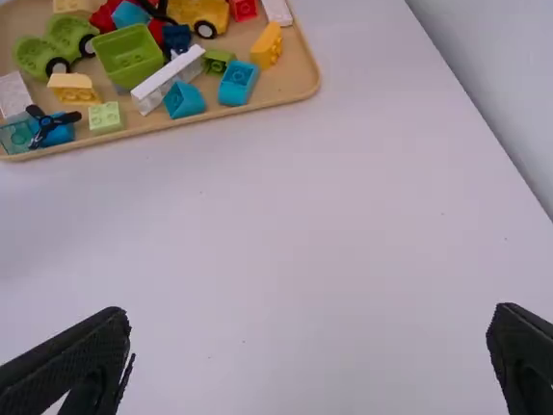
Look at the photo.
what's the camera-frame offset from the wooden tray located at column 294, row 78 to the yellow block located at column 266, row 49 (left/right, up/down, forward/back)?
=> Left by 0.033 m, up by 0.029 m and back by 0.022 m.
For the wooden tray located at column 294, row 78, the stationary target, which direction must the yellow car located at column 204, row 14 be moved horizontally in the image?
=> Right.
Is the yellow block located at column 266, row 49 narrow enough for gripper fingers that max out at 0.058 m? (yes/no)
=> Yes.
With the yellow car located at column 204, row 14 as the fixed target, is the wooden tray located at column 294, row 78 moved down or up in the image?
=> Up.
